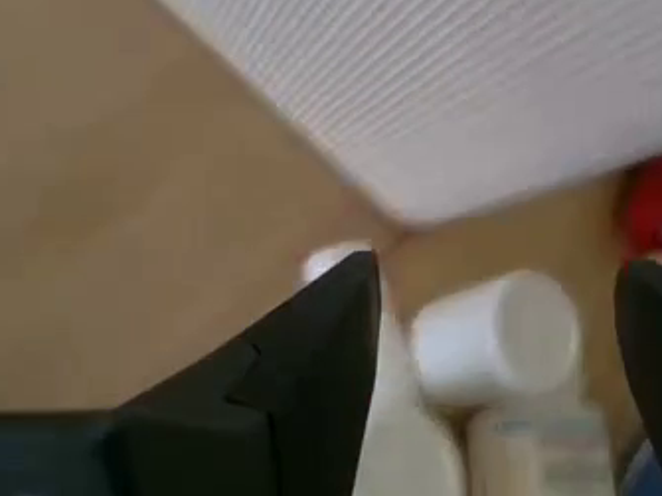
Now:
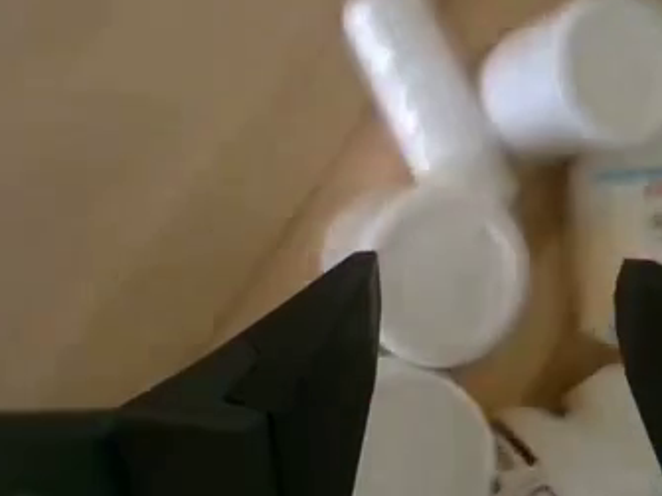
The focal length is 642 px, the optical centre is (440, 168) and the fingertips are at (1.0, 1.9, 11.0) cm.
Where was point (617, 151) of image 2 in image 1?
[524, 399]
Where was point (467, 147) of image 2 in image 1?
[398, 389]
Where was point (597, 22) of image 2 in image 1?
[523, 294]
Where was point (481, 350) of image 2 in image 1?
out of view
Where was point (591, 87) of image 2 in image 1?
[517, 344]
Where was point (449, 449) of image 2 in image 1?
out of view
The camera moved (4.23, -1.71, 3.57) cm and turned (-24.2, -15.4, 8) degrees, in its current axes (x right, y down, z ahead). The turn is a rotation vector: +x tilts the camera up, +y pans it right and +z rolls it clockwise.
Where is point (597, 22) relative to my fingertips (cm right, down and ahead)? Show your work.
Same point in image 1: (523, 294)
Lens distortion: small
Corrected for the turn = (523, 294) rotated by (24.2, 15.4, -8) degrees = (712, -11)
Disparity in x = 712 - 597 = 115 px
Pixels from centre = 712 - 440 = 272 px
Depth = (focal length · move right - pixels from centre · move ahead) / disparity = (642 · 4.23 - 272 · 3.57) / 115 = (2715.66 - 971.04) / 115 = 1744.62 / 115 = 15.2 cm
Right of the camera = (x - centre x) · depth / focal length = (597 - 440) · 15.2 / 642 = 3.7 cm
Down from the camera = (y - centre y) · depth / focal length = (22 - 168) · 15.2 / 642 = -3.5 cm
Offset = (right, down, depth) - fingertips = (3.7, -3.5, 15.2) - (1.0, 1.9, 11.0) = (2.7, -5.4, 4.2) cm
Is that point where the fingertips would close? no
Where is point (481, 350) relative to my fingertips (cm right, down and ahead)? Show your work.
Same point in image 1: out of view, so can't triangulate
Depth ≈ 14.6 cm
Right of the camera = (x - centre x) · depth / focal length = (481 - 440) · 14.6 / 642 = 0.9 cm
Down from the camera = (y - centre y) · depth / focal length = (350 - 168) · 14.6 / 642 = 4.1 cm
Offset = (right, down, depth) - fingertips = (0.9, 4.1, 14.6) - (1.0, 1.9, 11.0) = (-0.1, 2.2, 3.6) cm
Is that point where the fingertips would close? no
